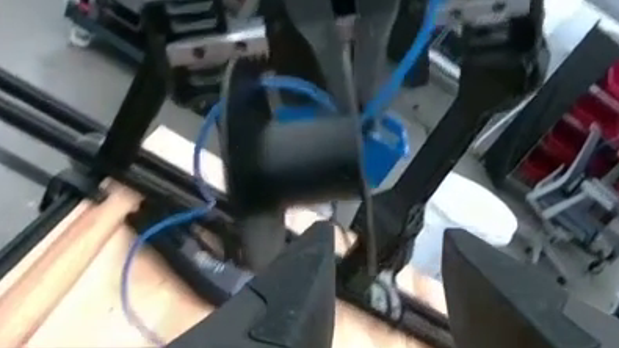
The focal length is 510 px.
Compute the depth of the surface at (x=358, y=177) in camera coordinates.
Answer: 0.139m
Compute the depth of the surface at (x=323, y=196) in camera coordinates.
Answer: 0.141m
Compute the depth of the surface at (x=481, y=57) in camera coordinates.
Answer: 0.249m
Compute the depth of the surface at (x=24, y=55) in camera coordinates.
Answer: 2.185m
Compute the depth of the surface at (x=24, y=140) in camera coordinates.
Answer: 1.796m
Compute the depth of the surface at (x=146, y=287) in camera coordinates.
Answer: 0.557m
